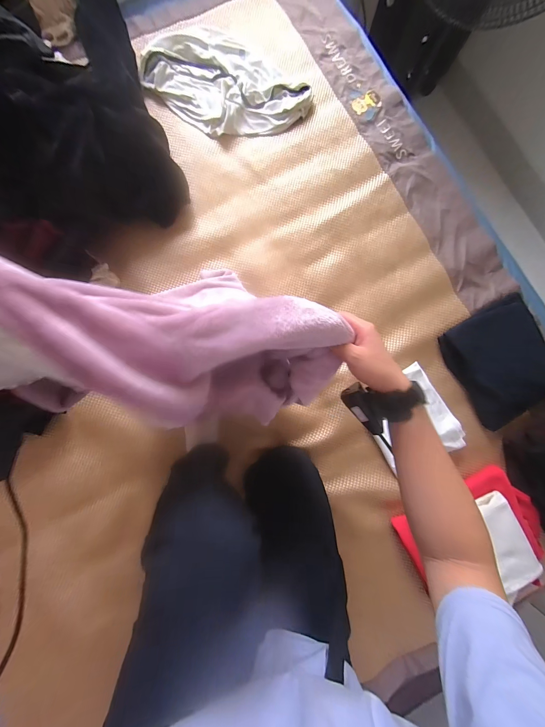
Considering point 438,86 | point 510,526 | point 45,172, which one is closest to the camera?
point 45,172

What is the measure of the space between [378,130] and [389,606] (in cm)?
107.9

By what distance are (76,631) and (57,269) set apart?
2.393ft

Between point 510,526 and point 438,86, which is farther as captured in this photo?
point 438,86

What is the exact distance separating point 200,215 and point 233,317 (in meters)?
0.517

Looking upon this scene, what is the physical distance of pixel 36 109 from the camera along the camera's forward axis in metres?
0.453

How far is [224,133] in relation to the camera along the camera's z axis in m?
0.655

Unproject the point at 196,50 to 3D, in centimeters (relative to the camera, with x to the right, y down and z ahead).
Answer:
(-18.6, -76.6, 65.7)

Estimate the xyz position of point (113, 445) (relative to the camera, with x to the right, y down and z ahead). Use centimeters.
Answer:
(-36.3, 18.8, 61.3)

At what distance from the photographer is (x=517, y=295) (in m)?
0.628

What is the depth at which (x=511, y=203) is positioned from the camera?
1.337 metres

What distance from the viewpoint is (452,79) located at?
51.68 inches

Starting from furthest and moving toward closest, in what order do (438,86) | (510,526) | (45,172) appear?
(438,86), (510,526), (45,172)

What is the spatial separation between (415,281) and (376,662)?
0.804 metres

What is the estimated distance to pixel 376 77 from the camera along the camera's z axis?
0.681 meters

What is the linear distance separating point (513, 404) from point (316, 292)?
506mm

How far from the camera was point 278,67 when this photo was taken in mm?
671

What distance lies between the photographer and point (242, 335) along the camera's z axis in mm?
256

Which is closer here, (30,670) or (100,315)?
(100,315)

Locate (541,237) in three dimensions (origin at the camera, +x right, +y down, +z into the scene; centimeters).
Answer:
(126.8, -59.4, 126.5)

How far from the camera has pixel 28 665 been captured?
1.658ft

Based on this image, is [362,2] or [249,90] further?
[362,2]

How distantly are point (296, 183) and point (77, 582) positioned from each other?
3.363ft
